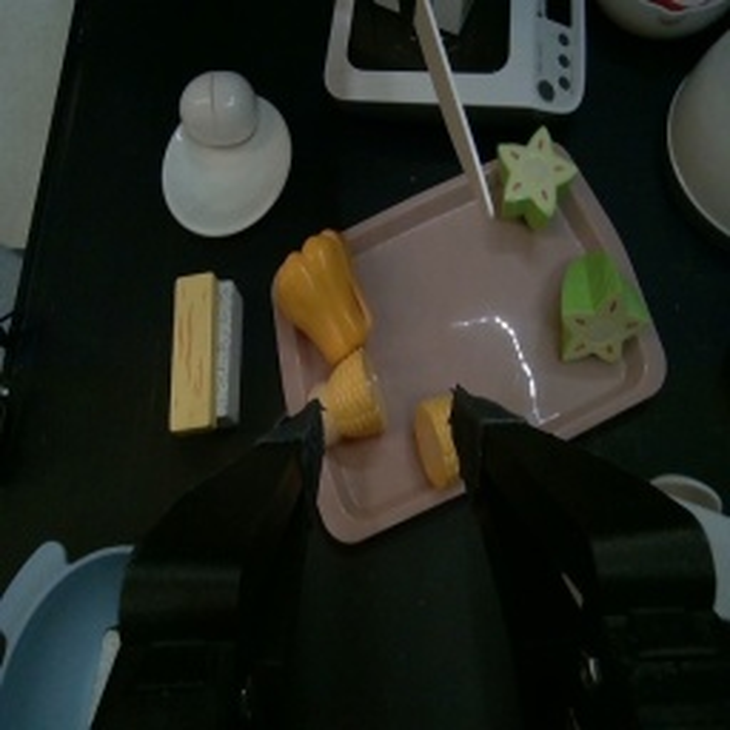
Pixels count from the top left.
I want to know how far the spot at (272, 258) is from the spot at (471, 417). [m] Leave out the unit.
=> 0.220
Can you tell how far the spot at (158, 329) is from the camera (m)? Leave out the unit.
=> 0.305
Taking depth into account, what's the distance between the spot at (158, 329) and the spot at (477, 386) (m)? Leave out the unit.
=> 0.214
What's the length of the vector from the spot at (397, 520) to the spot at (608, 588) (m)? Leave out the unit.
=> 0.183
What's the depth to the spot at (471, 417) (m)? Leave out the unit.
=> 0.124
